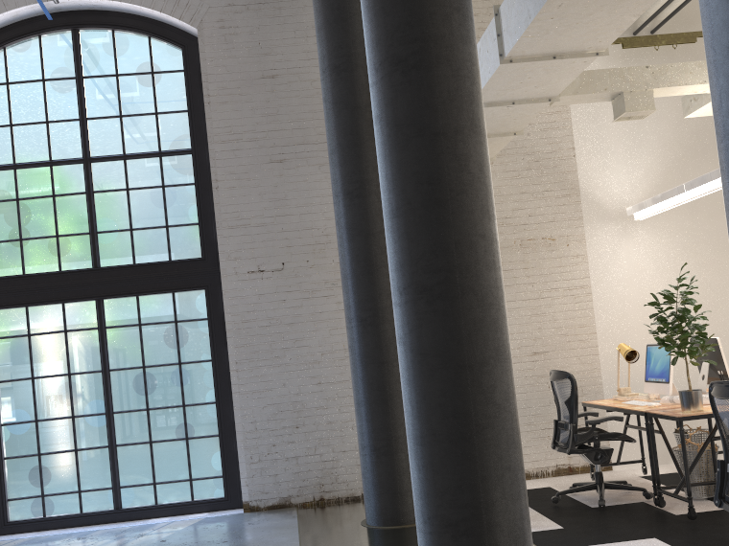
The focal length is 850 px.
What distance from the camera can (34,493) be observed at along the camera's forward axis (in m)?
8.12

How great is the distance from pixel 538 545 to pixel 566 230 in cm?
375

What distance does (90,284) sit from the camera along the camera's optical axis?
8319 mm

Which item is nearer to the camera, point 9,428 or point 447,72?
point 447,72

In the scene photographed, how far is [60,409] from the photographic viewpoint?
8229 mm

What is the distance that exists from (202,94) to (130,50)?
2.85 feet

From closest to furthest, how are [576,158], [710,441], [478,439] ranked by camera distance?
1. [478,439]
2. [710,441]
3. [576,158]

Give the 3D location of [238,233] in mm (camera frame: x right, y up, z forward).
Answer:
(-1226, 385, 8244)

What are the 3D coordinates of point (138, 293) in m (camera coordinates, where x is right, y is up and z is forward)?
(-2.24, -0.20, 8.35)

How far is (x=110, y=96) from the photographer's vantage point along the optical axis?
8583 mm

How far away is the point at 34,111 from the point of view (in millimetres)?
8499

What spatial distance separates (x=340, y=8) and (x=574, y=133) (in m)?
2.88

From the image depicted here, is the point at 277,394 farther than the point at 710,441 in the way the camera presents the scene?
Yes

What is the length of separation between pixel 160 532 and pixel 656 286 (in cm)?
532

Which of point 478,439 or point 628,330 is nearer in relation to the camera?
point 478,439

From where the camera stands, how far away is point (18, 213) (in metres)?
8.37

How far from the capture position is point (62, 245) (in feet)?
27.5

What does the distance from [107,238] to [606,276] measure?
16.3 ft

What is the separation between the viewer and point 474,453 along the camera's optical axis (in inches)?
147

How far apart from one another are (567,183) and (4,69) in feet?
18.9

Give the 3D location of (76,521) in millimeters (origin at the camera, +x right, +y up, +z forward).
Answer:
(-2803, -2419, 8075)

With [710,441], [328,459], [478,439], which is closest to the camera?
[478,439]

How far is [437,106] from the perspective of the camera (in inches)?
152
